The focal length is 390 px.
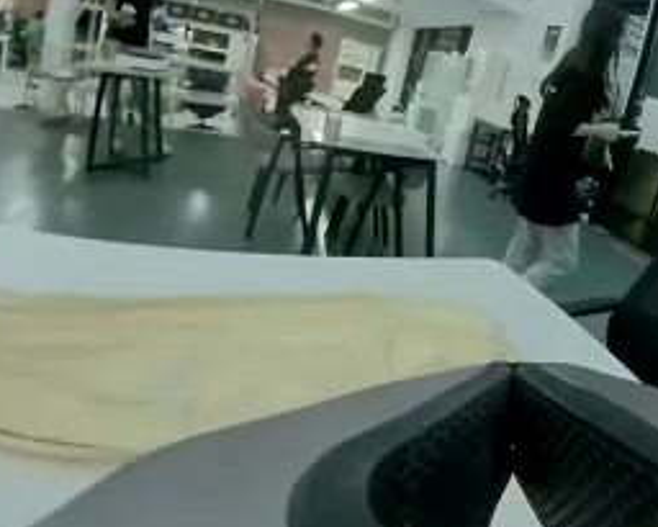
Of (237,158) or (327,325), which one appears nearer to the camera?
(327,325)

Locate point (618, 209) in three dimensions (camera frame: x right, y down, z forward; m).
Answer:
(2.871, -0.454, 3.186)

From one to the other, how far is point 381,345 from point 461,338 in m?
0.12

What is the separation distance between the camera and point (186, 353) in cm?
49.4

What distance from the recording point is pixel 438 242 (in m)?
2.84

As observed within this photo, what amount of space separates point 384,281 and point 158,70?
287.0cm

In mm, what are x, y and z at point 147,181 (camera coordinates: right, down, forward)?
(-1381, -554, 3070)

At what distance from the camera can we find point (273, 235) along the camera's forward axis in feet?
8.42

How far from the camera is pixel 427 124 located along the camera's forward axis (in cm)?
598.3

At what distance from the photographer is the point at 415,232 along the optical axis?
114.57 inches

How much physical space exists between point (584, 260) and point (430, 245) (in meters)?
1.65

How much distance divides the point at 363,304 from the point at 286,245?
1.90 metres

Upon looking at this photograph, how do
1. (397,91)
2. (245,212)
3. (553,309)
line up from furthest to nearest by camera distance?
(397,91), (245,212), (553,309)

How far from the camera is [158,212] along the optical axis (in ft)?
8.62

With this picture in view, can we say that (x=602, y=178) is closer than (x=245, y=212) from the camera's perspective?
No

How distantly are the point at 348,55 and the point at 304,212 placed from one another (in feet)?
19.45

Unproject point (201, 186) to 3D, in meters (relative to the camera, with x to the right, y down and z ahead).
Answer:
(-0.980, -0.548, 3.135)

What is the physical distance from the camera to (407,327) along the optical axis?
56.1 centimetres

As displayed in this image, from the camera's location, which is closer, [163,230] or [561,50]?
[163,230]

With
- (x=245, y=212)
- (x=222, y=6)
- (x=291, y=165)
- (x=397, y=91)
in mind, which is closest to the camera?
(x=291, y=165)

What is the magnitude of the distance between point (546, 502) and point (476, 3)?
601.2 cm

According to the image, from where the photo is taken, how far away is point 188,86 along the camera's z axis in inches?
196.30

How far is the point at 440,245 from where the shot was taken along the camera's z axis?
279.2 centimetres
